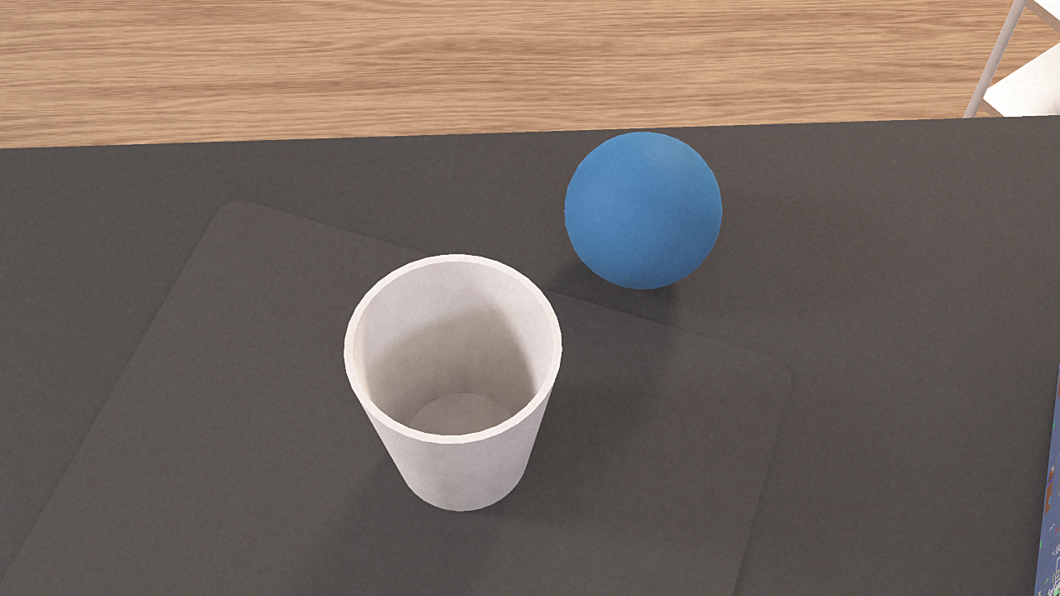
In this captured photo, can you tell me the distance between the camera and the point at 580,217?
54.2 cm

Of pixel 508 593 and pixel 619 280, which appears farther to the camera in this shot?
pixel 619 280

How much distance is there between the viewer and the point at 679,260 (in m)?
0.54

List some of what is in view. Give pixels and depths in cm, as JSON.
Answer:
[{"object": "ball", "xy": [643, 210], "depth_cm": 52.7}]

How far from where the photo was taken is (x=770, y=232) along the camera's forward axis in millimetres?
595

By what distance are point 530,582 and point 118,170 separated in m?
0.28

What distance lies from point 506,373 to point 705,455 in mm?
88

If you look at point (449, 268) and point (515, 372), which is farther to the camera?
point (515, 372)

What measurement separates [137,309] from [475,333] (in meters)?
0.16

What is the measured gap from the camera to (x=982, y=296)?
0.58 meters

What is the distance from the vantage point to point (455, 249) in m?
0.59

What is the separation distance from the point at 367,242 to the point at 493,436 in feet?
0.56

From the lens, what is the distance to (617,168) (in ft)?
1.75

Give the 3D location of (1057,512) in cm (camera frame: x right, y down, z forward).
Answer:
(20.1, 8.2, 50.4)

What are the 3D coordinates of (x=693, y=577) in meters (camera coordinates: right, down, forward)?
(0.063, 0.108, 0.508)

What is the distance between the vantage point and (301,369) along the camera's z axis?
1.823ft

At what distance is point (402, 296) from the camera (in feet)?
1.60

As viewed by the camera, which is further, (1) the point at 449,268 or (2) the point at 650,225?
(2) the point at 650,225
